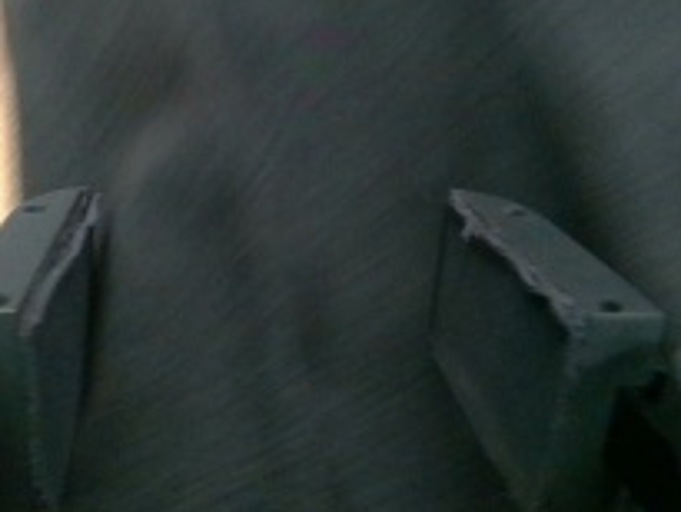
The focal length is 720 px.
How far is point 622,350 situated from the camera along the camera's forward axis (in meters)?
0.081

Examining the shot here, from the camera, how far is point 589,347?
0.080 metres

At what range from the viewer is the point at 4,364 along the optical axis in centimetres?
7.2

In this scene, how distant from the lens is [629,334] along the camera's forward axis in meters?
0.081

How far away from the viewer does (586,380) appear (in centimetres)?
8.1
